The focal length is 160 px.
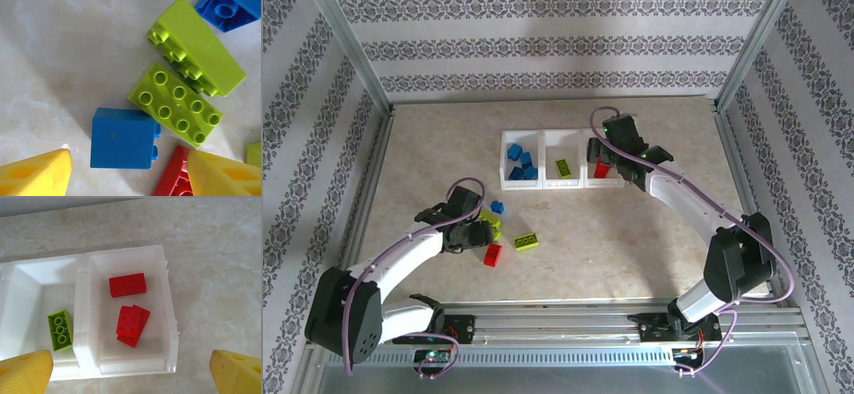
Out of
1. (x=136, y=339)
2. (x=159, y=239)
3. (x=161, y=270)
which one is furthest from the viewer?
(x=159, y=239)

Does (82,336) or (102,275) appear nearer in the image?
(82,336)

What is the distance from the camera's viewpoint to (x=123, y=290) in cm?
28.1

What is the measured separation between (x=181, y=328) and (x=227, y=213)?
28.2 centimetres

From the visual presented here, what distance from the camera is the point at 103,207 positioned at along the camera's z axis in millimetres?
387

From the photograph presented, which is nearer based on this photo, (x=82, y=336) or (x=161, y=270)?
(x=82, y=336)

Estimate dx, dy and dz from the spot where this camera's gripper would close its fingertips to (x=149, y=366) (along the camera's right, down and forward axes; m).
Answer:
(0.026, 0.058, 0.125)

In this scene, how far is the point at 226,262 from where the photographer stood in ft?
1.016

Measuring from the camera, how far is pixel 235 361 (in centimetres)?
7.5

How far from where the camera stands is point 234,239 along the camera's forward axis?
1.070 ft

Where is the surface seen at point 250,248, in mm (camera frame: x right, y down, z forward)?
(239, -98, 316)

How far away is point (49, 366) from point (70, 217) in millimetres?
387

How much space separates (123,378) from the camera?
0.831 ft

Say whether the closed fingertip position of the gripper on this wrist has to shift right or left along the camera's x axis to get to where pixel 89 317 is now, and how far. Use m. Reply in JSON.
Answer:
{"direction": "left", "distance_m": 0.055}

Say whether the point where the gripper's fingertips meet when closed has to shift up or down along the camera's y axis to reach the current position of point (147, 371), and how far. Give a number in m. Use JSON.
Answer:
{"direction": "down", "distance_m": 0.067}

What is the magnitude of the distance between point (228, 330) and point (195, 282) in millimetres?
100

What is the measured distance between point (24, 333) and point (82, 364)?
0.397 ft

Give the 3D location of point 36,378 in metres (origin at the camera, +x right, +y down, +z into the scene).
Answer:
(-0.047, 0.040, 0.079)

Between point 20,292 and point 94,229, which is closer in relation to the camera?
point 20,292

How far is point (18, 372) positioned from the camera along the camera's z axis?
0.220 ft

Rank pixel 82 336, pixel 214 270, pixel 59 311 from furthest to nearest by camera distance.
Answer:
pixel 214 270, pixel 59 311, pixel 82 336

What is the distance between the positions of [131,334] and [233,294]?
202 millimetres

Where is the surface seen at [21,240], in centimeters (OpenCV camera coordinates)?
(-25.6, -13.5, 37.3)

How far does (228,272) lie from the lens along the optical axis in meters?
0.302

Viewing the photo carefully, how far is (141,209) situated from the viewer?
0.375 meters

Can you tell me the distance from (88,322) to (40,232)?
0.973 ft

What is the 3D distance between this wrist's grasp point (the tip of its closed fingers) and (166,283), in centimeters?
14.8
